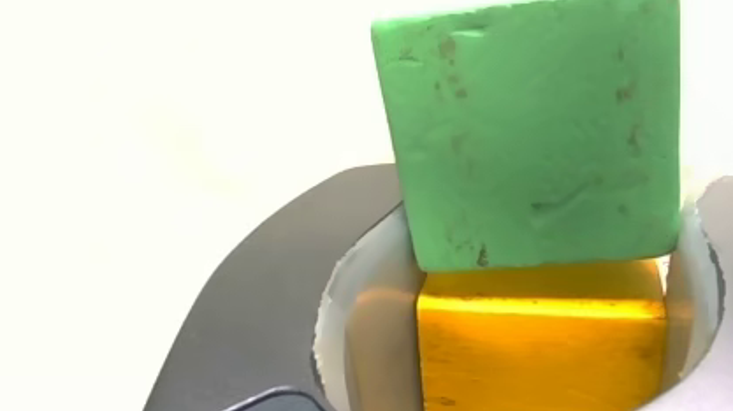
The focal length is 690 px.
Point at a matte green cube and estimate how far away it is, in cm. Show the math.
Location: (535, 111)
Edge pixels: (393, 149), (676, 118)
Apparent size = sqrt((676 - 393)**2 + (149 - 118)**2) = 285 px
True size ~ 3.6 cm
Distance from the camera = focal length * true size / apparent size = 690 * 3.6 / 285 = 8.7 cm
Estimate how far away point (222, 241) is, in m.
0.207
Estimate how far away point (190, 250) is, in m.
0.209
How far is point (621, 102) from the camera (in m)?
0.085
